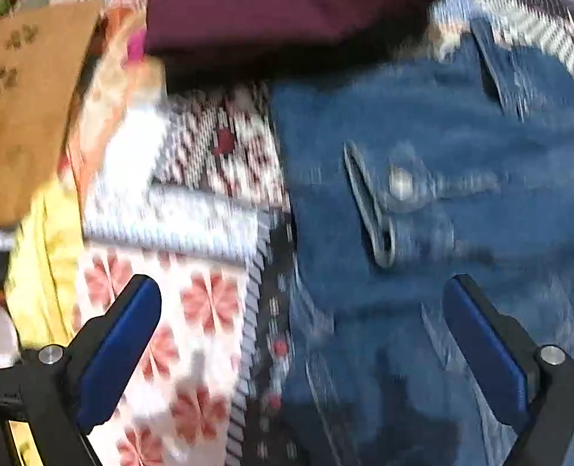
> Please tell me the depth of pixel <195, 35> as seen from the camera. I need it in cm. A rough figure will do. Answer in JSON.
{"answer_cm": 21}
> How far off is pixel <276, 384> from whoever took this picture? I need it in cm. A rough figure will do. Answer in JSON.
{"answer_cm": 21}
> Is it pixel <285, 114> or pixel <205, 413> that's closer to the camera? Answer in JSON.
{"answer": "pixel <205, 413>"}
> What's the distance to pixel <291, 323> from the camera position? I need it in cm. A rough figure will do. Answer in JSON.
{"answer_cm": 21}
> Pixel <226, 380> or pixel <182, 72>, which one's closer? Answer in JSON.
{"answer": "pixel <226, 380>"}
> Straight-line distance, pixel <205, 413> to pixel <276, 384>? I need it in cm. A rough figure will do. Answer in JSON.
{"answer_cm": 5}
> What's the spatial distance between pixel <226, 380> and pixel <291, 323>? I need it in cm. A rough figure will do. Answer in JSON.
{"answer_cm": 5}
